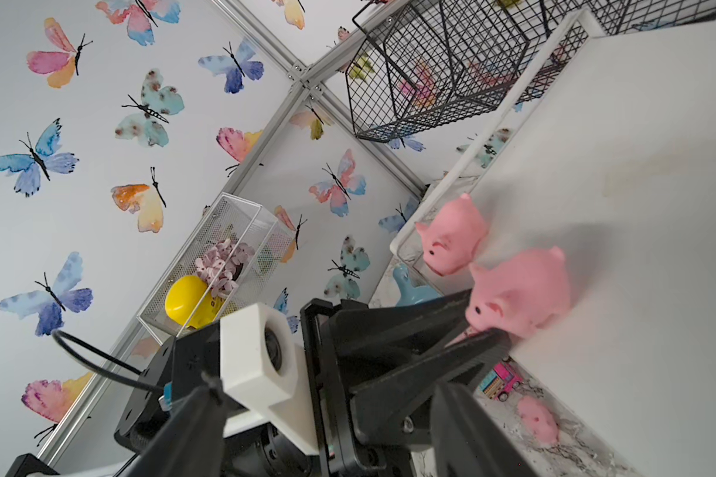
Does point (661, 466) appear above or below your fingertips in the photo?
Point (661, 466) appears below the fingertips in the photo.

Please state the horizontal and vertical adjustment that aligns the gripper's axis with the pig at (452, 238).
Go 8.1 cm right and 4.4 cm down.

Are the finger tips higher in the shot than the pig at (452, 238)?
No.

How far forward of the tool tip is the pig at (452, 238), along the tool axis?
Around 13.9 cm forward.

